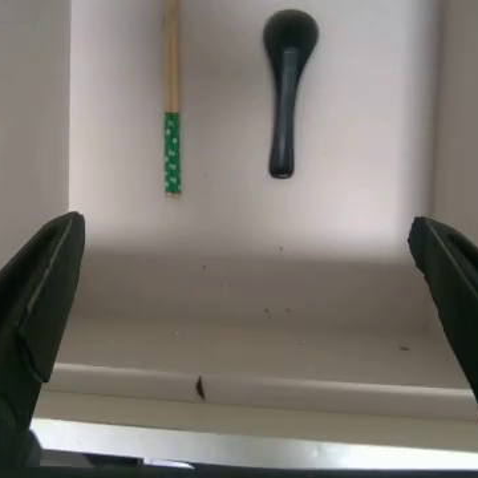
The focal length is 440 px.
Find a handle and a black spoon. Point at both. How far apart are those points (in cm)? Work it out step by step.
Handle: pixel (280, 166), depth ≈ 38.3 cm
Black spoon: pixel (290, 27), depth ≈ 37.3 cm
Gap across the image ≈ 11.9 cm
Depth gap = 38.3 − 37.3 = 1.0 cm
Total distance = √(gap across the image² + depth gap²) = √(11.9² + 1.0²) = 11.9 cm
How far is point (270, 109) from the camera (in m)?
0.392
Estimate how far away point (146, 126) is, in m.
0.397
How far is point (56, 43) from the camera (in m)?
0.369
